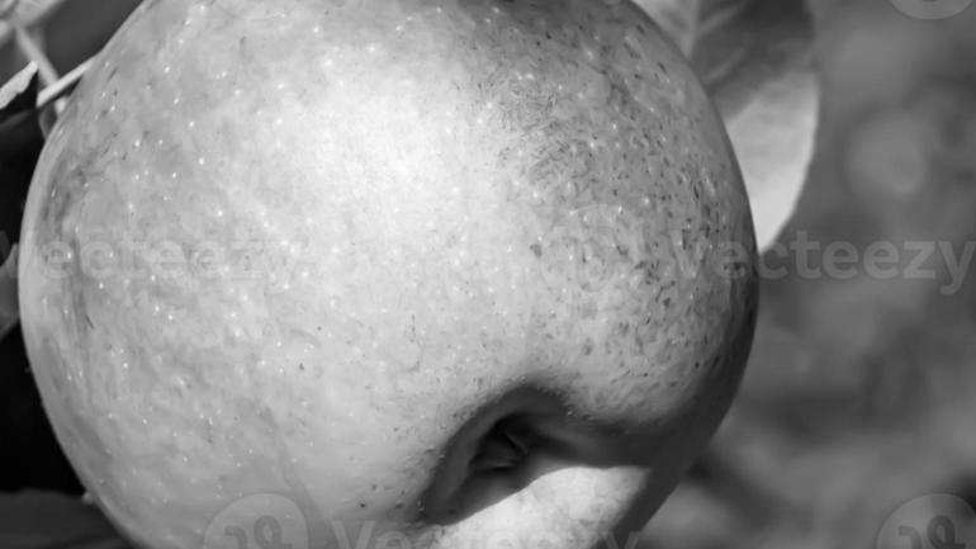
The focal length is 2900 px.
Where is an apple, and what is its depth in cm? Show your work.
Position in the image: (389, 268)
Endpoints: (137, 542), (629, 5)
Apparent size = √((629 − 137)² + (542 − 5)²) = 728 px
Physical size ≈ 7.1 cm
Depth = focal length × physical size ÷ apparent size = 2900 × 7.1 ÷ 728 = 28.3 cm
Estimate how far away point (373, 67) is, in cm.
28.0
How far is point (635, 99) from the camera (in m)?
0.288
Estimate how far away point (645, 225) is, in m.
0.281
